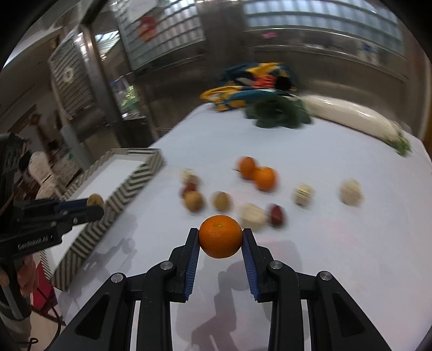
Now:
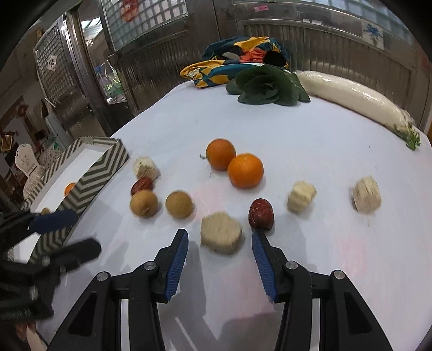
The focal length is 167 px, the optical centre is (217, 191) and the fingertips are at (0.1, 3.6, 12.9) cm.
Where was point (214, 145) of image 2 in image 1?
[242, 161]
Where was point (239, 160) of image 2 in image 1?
[261, 172]
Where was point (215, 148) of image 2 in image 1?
[245, 163]
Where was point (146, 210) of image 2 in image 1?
[198, 205]
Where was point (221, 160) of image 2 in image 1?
[248, 172]
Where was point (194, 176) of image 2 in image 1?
[229, 183]
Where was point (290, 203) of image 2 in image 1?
[297, 203]
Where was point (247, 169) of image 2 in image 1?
[268, 178]
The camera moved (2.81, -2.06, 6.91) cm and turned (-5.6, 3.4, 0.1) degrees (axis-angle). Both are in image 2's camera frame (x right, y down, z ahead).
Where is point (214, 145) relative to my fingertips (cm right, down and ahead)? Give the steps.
In image 1: (242, 161)
Lens distortion: too large to triangulate
Depth by eye ≈ 16.3 cm
Right of the camera ≈ -0.3 cm
Down from the camera ≈ -4.7 cm
From the fingertips = (right, down, depth) - fingertips = (-0.3, -4.7, 16.3) - (0.1, 3.6, 12.9) = (-0.4, -8.3, 3.4) cm
If I closed now, would that point be between the fingertips? no
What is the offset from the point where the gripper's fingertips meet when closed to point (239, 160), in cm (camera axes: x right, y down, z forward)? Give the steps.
In image 1: (261, 172)
Lens distortion: too large to triangulate
Depth by eye ≈ 14.8 cm
Right of the camera = (x - centre x) · depth / focal length = (239 - 217) · 14.8 / 167 = 1.9 cm
Down from the camera = (y - centre y) · depth / focal length = (160 - 191) · 14.8 / 167 = -2.7 cm
From the fingertips = (right, down, depth) - fingertips = (1.9, -2.7, 14.8) - (0.1, 3.6, 12.9) = (1.8, -6.3, 1.9) cm
If I closed now, would that point be between the fingertips? no
